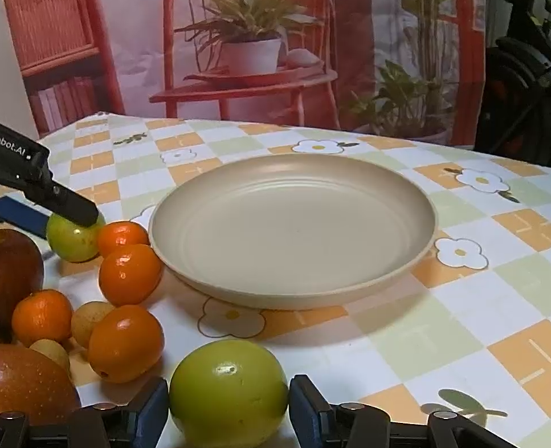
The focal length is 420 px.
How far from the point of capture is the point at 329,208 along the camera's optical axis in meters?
0.329

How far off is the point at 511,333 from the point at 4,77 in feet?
4.293

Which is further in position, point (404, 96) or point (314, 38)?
point (404, 96)

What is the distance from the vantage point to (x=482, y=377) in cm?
18.5

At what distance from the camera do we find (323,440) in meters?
0.092

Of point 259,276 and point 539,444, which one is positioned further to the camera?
point 259,276

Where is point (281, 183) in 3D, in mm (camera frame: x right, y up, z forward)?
(6, 34, 363)

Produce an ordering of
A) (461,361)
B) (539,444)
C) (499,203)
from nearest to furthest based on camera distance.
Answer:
(539,444) < (461,361) < (499,203)

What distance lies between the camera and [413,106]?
3.765 feet

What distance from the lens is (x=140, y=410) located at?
0.098 m

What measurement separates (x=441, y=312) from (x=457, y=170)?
22.5 cm

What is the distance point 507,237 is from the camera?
0.967 ft

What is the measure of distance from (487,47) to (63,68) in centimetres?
120.5

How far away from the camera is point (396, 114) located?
114.6 centimetres

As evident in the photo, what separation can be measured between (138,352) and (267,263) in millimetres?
111

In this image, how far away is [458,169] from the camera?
0.406 metres

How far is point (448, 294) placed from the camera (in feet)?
0.792

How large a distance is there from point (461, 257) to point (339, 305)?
4.02 inches

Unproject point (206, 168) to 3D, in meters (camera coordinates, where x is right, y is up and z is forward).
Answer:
(-0.069, 0.058, 0.431)

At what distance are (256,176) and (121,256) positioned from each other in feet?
0.504

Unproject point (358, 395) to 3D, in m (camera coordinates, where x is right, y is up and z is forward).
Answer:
(0.040, -0.078, 0.183)

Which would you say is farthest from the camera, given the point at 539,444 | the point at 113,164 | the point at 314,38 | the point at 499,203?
the point at 314,38

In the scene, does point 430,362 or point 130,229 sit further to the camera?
point 130,229
